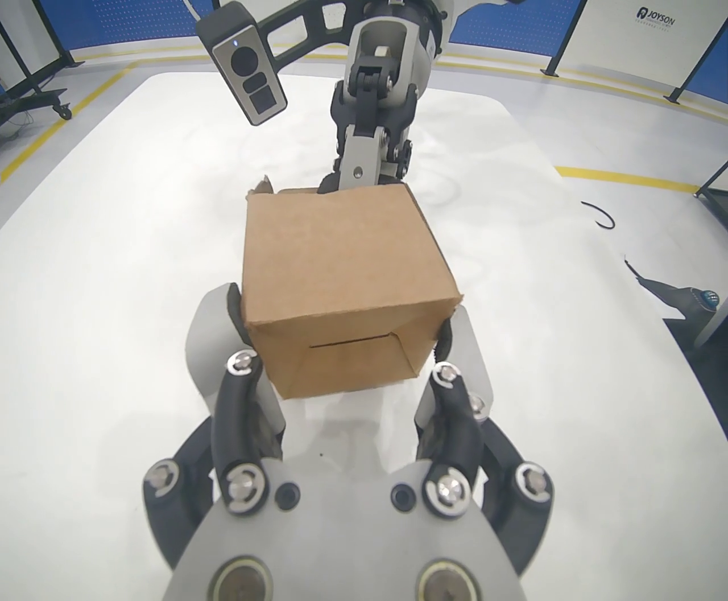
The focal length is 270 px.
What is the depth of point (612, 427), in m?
0.163
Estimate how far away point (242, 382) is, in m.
0.081
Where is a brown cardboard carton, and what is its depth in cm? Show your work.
Pixel: (350, 288)
Edges: (242, 286), (461, 296)
Size in the image = √((461 − 242)² + (296 − 286)²) = 219 px
Actual size ≈ 8.2 cm
Depth = focal length × actual size / size in the image = 270 × 8.2 / 219 = 10.1 cm
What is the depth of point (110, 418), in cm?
14.6
